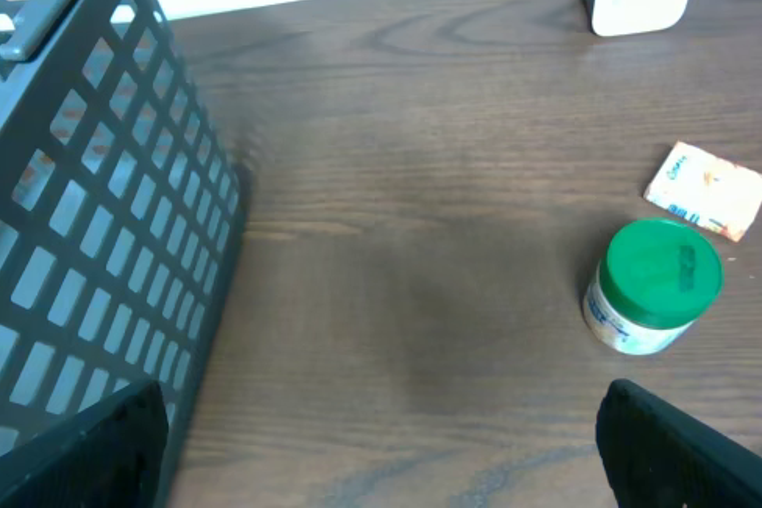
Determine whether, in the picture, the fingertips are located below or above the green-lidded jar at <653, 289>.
Below
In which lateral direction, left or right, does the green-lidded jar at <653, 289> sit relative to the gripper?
Right
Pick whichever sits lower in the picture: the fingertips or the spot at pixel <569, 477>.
The spot at pixel <569, 477>
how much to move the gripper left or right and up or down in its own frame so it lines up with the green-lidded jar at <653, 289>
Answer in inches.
Right 6.4 in / down 3.6 in
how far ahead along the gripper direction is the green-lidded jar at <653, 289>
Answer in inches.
~7.1 in
